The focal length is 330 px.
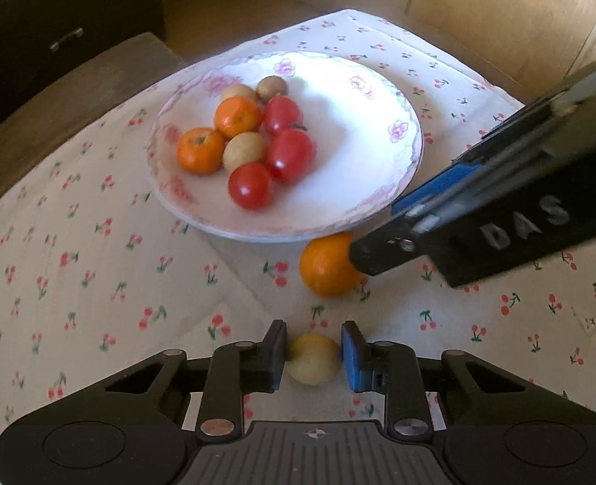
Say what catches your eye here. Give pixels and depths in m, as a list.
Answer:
- small yellow-tan round fruit (314,359): 0.136 m

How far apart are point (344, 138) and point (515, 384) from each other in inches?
7.92

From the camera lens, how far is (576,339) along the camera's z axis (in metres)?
0.161

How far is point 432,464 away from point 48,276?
246 millimetres

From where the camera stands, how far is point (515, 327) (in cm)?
17.0

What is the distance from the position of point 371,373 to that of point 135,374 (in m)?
0.072

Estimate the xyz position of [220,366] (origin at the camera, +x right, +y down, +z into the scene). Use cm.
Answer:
(-2.2, 3.5, 8.7)

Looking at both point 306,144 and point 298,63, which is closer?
point 306,144

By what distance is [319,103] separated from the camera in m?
0.246

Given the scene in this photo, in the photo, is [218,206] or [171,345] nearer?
[171,345]

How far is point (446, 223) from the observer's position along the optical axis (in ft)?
0.227

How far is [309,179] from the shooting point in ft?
0.701

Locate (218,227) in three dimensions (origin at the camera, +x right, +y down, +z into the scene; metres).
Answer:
(-0.041, -0.008, 0.165)

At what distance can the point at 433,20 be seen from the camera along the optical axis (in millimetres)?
620

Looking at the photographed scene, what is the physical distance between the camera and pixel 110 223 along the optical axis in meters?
0.206

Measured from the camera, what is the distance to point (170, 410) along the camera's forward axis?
0.071 m

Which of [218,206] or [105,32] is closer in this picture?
[218,206]

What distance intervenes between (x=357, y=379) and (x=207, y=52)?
2.908ft
